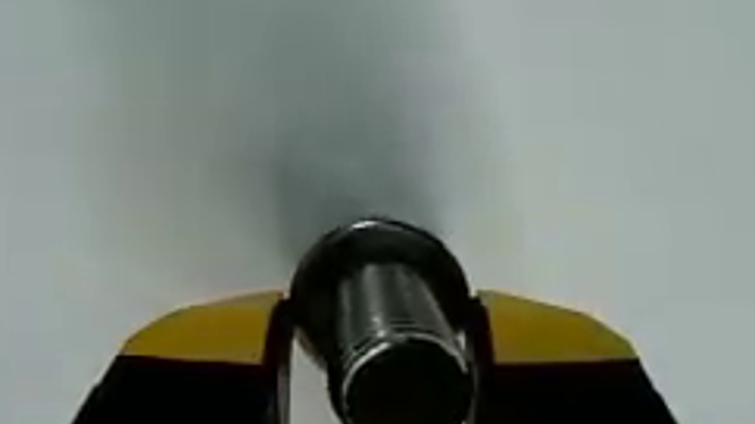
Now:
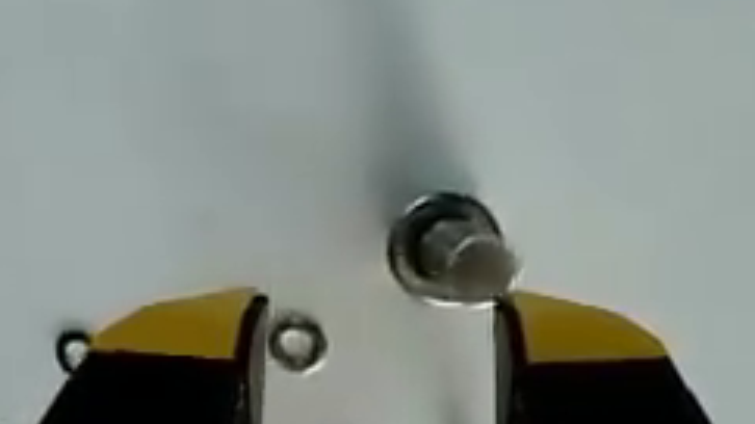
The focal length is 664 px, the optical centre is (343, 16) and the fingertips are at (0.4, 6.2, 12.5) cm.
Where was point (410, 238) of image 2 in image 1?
[333, 283]
